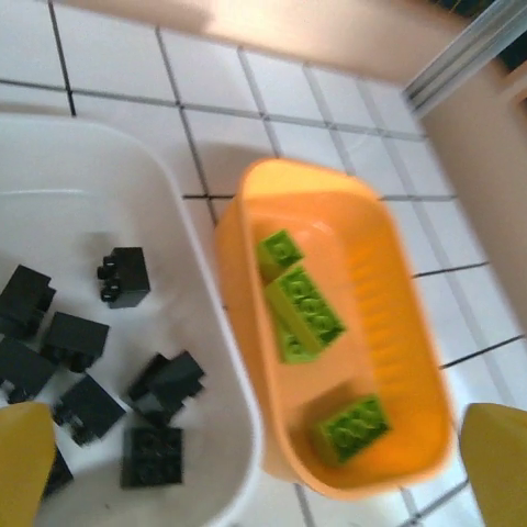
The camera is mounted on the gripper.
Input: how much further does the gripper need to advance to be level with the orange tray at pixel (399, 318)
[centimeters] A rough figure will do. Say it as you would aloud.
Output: Twenty-four centimetres.
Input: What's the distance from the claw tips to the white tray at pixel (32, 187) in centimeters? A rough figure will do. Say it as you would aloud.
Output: Twenty-six centimetres.
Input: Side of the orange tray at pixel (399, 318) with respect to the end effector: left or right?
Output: Right.
